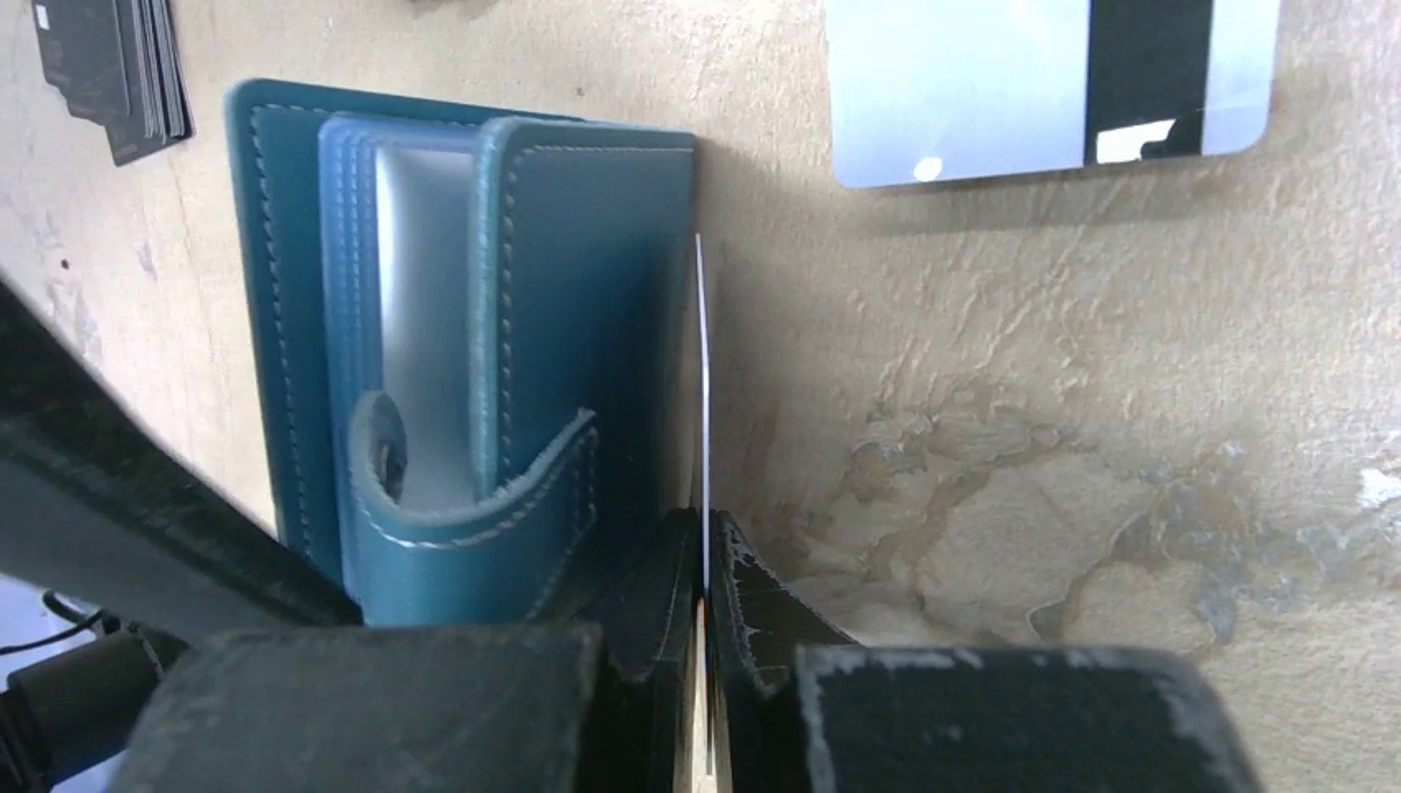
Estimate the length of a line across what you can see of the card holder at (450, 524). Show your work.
Actual size ≈ 6.6 cm
Edges: (255, 351), (672, 359)
Size in pixels = sqrt((672 - 255)^2 + (359 - 351)^2) = 417 px
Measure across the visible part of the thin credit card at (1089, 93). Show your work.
Actual size ≈ 5.4 cm
Edges: (831, 93), (1269, 93)
Size in pixels = 1269 - 831 = 438 px
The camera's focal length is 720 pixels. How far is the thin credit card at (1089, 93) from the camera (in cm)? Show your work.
Distance = focal length * actual size / size in pixels = 720 * 5.4 / 438 = 8.9 cm
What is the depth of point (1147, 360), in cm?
10.8
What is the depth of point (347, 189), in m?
0.099
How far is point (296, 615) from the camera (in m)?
0.090
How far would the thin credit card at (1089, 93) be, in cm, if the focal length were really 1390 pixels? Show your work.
Distance = focal length * actual size / size in pixels = 1390 * 5.4 / 438 = 17.1 cm
